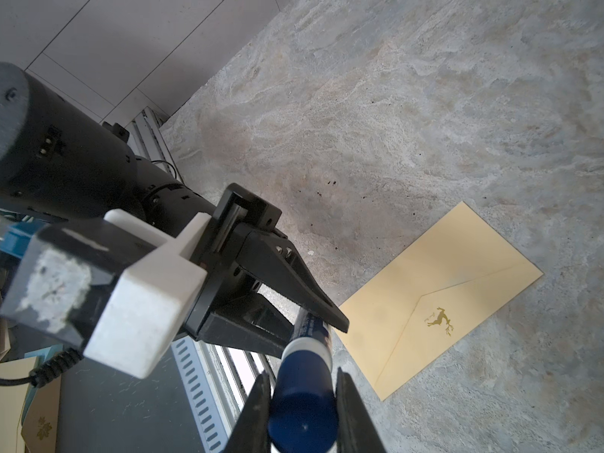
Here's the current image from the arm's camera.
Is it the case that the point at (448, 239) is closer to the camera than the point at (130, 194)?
nope
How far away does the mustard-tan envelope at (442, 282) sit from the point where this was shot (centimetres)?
approximately 29.7cm
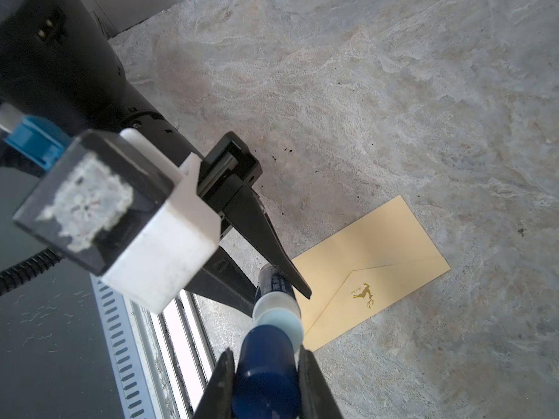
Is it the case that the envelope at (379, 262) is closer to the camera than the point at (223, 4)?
yep
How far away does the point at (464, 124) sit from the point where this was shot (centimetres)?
approximately 38.3cm
